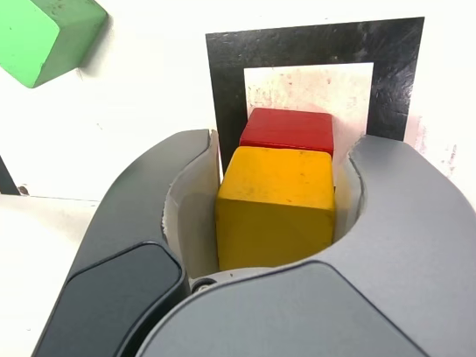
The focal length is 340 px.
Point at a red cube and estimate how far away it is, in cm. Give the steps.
Location: (289, 130)
Edge pixels: (246, 125), (333, 134)
Size in the image = √((333 − 246)² + (134 − 125)²) = 87 px
True size ≈ 4.0 cm
Depth = focal length × true size / size in the image = 340 × 4.0 / 87 = 15.6 cm
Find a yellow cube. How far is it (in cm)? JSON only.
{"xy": [276, 207], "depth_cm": 11.4}
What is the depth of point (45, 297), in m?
0.345
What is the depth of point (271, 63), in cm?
16.9
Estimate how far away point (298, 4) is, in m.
0.153
